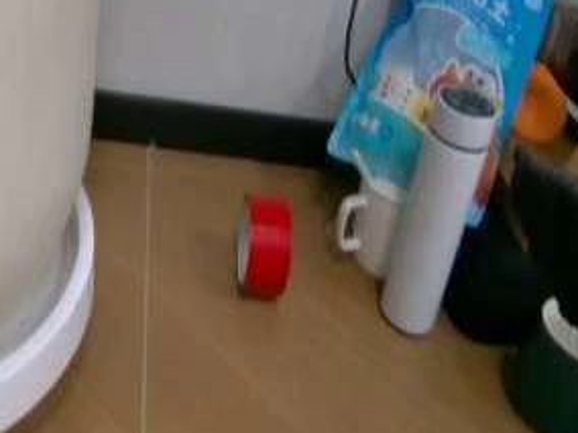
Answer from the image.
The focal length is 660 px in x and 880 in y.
Input: Guess how far the white thermos located at <428, 204> is from the lens. (Unit: cm) Just the number.
Output: 76.3
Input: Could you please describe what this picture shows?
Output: Several household items, including a roll of red tape, a white mug, a white thermos and a blue bag, sit on a brown tiled floor near a wall with a dark baseboard.
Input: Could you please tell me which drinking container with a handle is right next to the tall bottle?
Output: A white mug
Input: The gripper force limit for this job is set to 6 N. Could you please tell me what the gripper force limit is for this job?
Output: 6 N
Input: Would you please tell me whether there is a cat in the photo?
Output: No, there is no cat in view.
Input: What distance separates point <381, 322> from the camera, in cm? Just the number.
Output: 83.5
Input: What distance is there between point <440, 334> and the white thermos located at <428, 204>, in cm? Just the number.
Output: 14.5
Input: what is distance of the red tape roll located at <265, 246> to the camera
(Unit: cm) Just the number.
Output: 75.6
